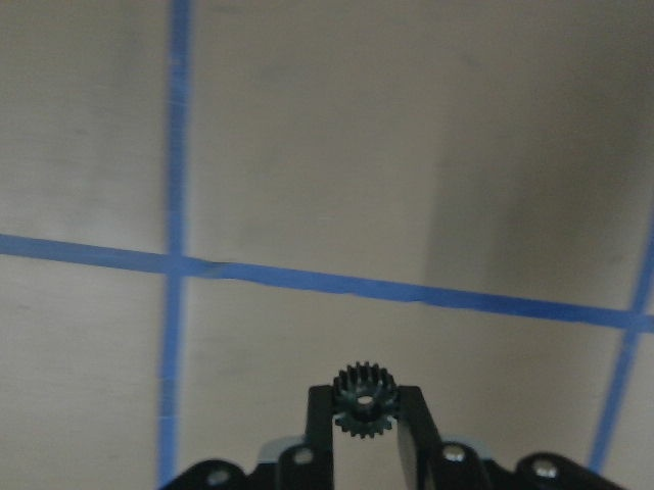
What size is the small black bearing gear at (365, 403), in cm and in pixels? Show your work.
True span ≈ 2.1 cm
Endpoints: (363, 363), (368, 435)
Span in pixels = √((368 − 363)² + (435 − 363)²) = 72 px
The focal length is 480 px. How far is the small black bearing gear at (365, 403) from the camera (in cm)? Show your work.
Depth = focal length × true span ÷ span in pixels = 480 × 2.1 ÷ 72 = 14.0 cm
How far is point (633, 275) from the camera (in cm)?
24.4
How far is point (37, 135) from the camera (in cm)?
22.0
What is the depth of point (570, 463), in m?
0.105
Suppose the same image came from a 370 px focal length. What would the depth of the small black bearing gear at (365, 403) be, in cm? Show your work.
Depth = focal length × true span ÷ span in pixels = 370 × 2.1 ÷ 72 = 10.8 cm
